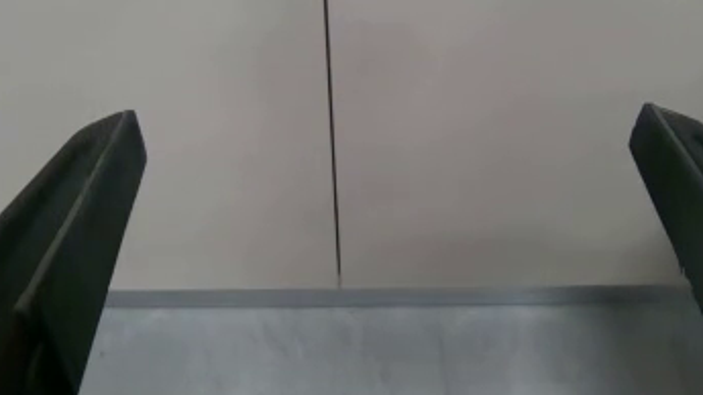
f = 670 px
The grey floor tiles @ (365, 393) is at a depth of 76.3 centimetres.
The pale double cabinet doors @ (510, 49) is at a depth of 52.1 centimetres.
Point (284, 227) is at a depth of 66.4 centimetres.
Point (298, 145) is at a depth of 58.8 centimetres.
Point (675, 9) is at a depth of 49.8 centimetres.
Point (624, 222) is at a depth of 67.4 centimetres.
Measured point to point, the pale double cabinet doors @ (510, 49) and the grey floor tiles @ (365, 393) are 42.9 centimetres apart.
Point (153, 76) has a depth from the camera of 52.8 centimetres.
